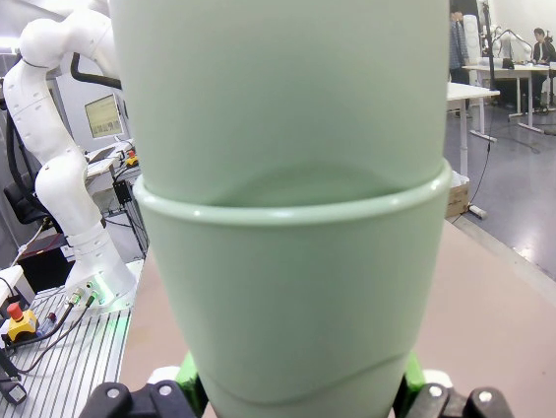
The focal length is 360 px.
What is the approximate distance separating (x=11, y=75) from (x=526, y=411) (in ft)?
3.456

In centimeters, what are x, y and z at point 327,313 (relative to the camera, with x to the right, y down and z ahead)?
(1.0, 2.1, 6.7)

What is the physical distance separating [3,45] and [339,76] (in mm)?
5676

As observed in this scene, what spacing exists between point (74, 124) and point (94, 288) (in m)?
3.197

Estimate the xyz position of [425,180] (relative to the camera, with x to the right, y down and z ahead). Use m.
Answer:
(0.029, -0.006, 0.066)

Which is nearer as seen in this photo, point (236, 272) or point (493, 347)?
point (236, 272)

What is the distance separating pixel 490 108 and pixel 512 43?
1207 mm

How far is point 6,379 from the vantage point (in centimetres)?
49.2

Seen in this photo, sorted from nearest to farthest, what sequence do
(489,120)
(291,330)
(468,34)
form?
(291,330) < (468,34) < (489,120)

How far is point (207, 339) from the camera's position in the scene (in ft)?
0.258

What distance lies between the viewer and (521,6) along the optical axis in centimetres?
384.7

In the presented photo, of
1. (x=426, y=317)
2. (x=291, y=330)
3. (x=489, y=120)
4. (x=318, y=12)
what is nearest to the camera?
(x=318, y=12)

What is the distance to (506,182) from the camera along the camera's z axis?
2.660 metres

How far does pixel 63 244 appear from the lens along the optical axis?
6.556 ft

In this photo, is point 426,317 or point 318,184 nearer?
point 318,184

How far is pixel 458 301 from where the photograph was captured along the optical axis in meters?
0.438

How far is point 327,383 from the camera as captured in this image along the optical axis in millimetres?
77

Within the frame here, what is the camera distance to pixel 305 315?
67mm

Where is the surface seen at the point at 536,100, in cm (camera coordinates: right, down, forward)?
(379.9, -166.9, 403.7)

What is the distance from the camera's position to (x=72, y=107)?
3.193 meters

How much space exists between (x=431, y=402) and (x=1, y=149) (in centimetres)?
514.2

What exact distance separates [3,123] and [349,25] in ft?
17.435

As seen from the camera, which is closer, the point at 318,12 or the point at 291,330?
the point at 318,12
